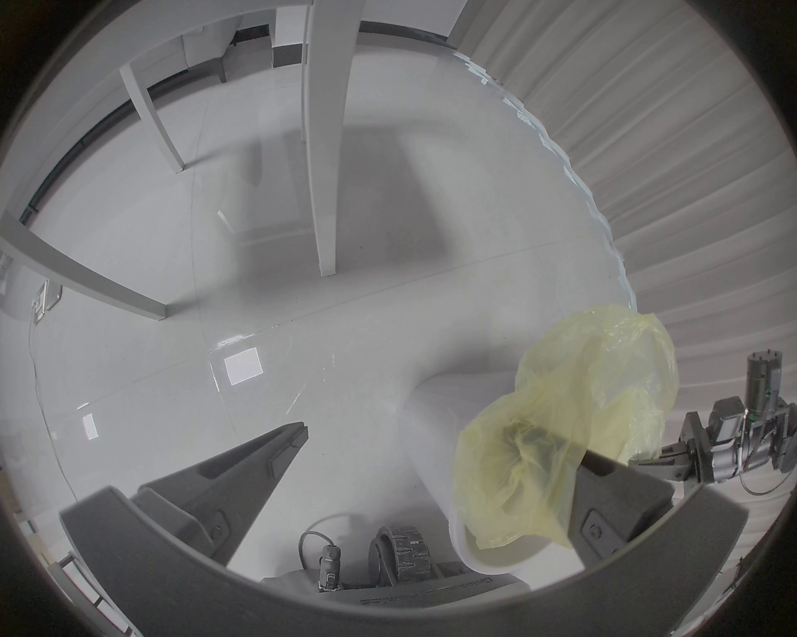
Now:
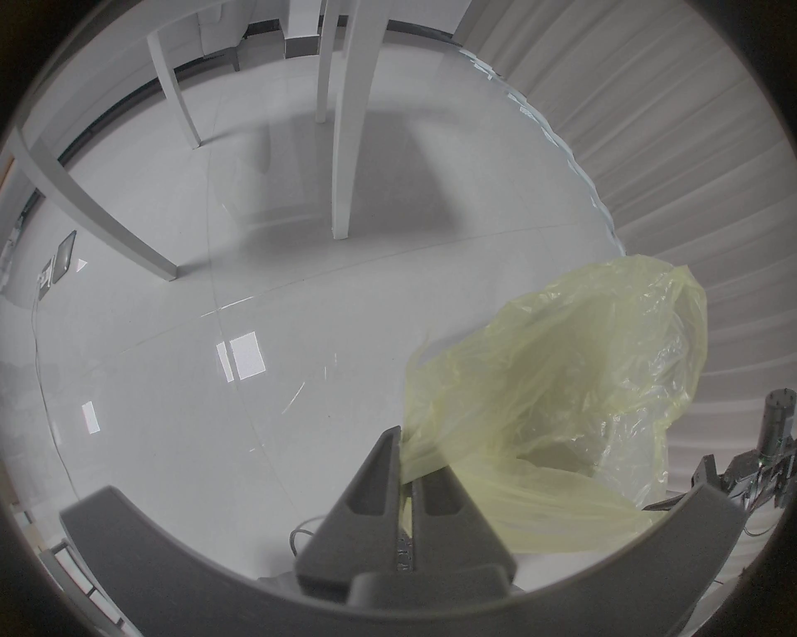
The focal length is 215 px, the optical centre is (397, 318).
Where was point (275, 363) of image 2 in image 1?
[268, 403]
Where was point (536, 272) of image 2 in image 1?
[530, 296]
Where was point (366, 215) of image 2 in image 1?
[354, 247]
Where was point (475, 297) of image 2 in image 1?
[467, 328]
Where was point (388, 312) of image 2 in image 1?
[377, 350]
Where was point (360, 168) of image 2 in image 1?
[348, 193]
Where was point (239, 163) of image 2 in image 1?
[223, 189]
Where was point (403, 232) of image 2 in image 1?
[392, 263]
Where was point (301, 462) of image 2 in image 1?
[298, 493]
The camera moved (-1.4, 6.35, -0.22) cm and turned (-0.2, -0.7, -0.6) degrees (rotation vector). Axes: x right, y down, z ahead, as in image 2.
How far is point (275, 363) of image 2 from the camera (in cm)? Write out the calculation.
Match in image 1: (268, 403)
Lens distortion: too large to triangulate
Estimated depth ≈ 30.9 cm
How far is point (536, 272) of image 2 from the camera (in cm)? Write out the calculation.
Match in image 1: (530, 296)
Lens distortion: too large to triangulate
Estimated depth ≈ 49.5 cm
